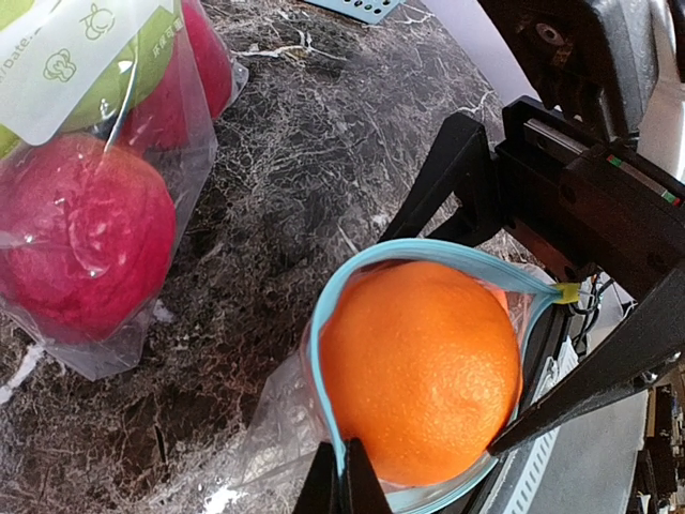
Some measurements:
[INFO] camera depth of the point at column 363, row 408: 9.2 cm.
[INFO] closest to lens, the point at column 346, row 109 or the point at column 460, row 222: The point at column 460, row 222.
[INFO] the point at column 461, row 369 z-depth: 9.1 cm.
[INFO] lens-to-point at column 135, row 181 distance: 9.9 cm.
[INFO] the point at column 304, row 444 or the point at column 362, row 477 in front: The point at column 362, row 477.
